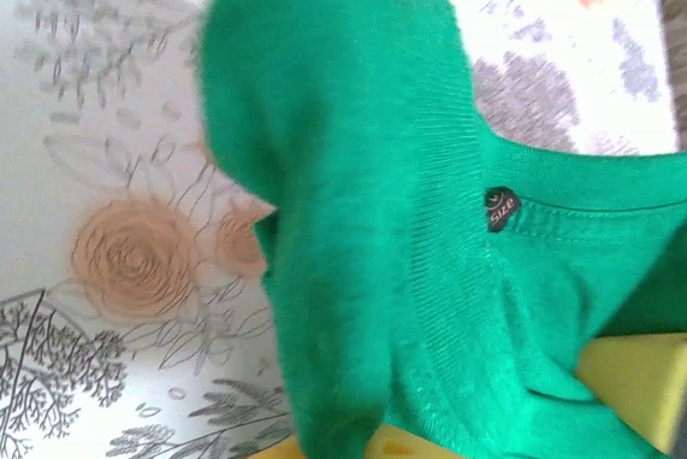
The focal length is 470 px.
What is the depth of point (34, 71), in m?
0.141
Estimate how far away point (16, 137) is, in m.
0.136
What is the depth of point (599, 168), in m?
0.139
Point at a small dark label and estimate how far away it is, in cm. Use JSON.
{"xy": [502, 207], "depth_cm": 13.5}
